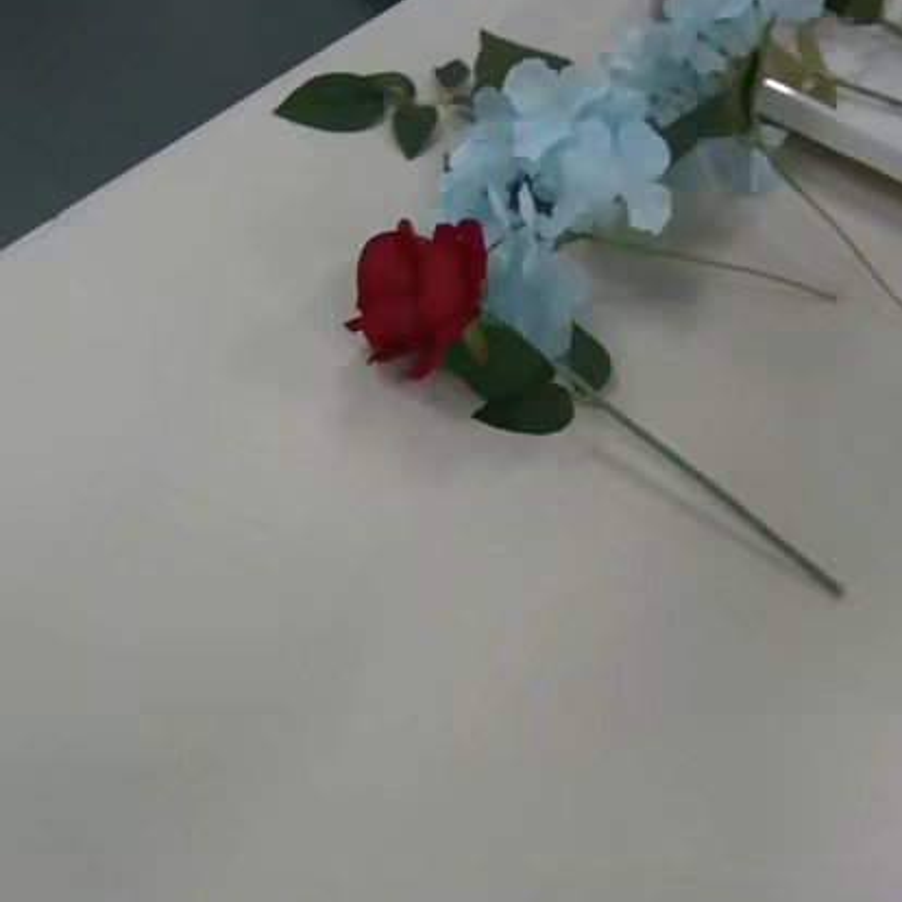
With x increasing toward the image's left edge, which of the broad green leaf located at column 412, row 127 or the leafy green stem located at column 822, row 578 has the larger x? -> the broad green leaf
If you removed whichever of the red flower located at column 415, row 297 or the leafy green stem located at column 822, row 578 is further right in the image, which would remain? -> the red flower
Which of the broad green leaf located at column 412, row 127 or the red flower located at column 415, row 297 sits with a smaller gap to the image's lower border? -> the red flower
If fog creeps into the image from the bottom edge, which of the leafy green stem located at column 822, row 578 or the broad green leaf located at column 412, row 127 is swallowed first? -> the leafy green stem
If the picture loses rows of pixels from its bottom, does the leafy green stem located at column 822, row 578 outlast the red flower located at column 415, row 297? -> no
